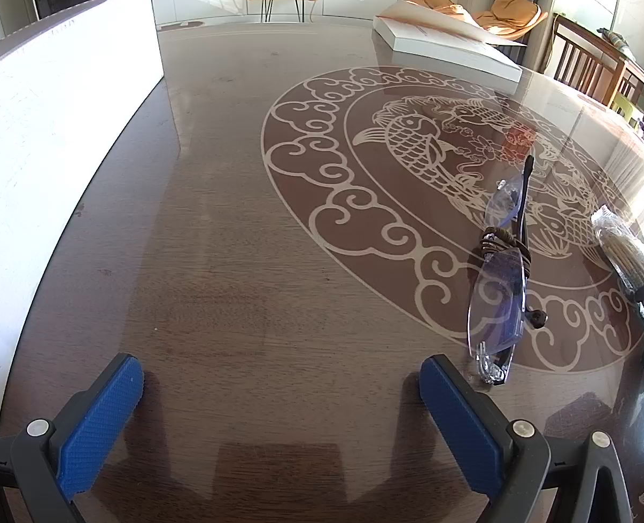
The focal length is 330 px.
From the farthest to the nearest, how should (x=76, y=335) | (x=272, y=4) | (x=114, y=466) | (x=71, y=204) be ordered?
(x=272, y=4) → (x=71, y=204) → (x=76, y=335) → (x=114, y=466)

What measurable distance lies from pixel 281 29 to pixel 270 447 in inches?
19.13

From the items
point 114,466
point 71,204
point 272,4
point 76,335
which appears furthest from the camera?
point 272,4

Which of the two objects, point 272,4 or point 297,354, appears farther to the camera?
point 272,4

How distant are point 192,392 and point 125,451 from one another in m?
0.035

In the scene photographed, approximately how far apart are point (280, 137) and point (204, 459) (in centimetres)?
18.5

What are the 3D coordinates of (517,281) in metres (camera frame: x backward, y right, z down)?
(-0.119, 0.081, 0.008)

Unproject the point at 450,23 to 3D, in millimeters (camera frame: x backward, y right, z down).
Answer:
(-379, 210, -359)

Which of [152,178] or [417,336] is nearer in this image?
[417,336]

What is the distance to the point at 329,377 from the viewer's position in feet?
0.377

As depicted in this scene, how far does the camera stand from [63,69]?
0.112 m

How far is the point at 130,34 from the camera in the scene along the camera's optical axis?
17.6 centimetres

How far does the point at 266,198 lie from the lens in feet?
0.543

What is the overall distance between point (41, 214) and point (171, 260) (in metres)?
0.076

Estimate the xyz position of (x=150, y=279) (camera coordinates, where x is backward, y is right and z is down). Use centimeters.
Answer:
(-13.0, -7.5, 0.8)

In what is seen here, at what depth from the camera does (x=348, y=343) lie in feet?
0.405

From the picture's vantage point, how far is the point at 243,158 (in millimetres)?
184

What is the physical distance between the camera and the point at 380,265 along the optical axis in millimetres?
147

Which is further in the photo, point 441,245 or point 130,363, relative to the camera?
point 441,245

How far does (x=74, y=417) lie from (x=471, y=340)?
14.5cm

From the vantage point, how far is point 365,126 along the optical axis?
0.720 feet

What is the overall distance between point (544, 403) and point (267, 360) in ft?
0.408

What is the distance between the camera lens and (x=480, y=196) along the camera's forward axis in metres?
0.187
